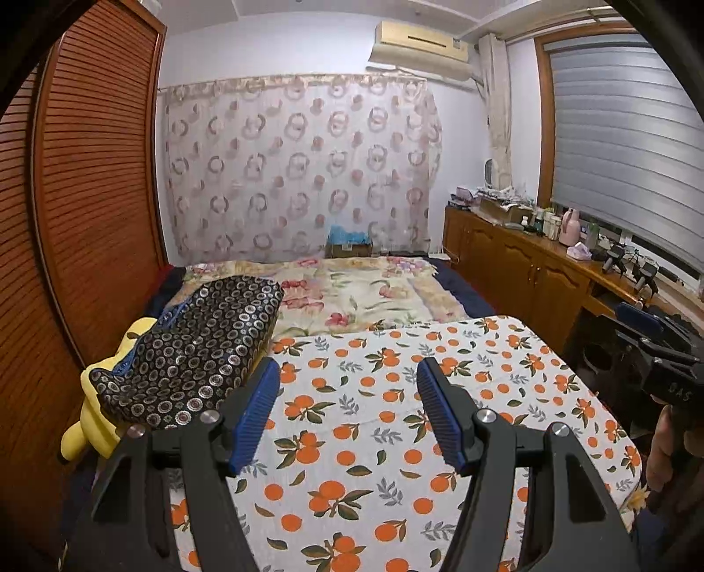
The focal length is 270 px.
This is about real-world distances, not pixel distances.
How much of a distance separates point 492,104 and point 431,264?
1.548 meters

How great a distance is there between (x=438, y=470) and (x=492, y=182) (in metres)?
2.265

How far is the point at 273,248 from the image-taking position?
6.925 feet

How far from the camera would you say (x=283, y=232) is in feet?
6.805

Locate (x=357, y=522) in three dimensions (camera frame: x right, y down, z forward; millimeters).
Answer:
(6, 226, 197)

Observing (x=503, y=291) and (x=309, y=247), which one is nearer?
(x=503, y=291)

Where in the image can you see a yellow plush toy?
(94, 422)

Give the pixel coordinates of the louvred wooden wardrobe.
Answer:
(88, 175)

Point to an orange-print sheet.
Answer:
(396, 396)

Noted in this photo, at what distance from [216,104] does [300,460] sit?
2.263 metres

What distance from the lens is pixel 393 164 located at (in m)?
1.992

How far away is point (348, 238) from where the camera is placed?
2095 mm

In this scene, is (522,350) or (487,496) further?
(522,350)

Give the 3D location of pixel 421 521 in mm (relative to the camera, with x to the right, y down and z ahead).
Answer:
(71, 230, 193)

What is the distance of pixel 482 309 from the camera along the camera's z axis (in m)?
1.079

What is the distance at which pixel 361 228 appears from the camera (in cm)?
218.1

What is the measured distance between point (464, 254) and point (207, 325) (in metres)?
2.104

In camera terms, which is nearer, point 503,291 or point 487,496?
point 487,496

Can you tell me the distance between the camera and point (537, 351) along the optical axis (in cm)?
41.8

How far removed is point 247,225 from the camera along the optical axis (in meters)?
1.987
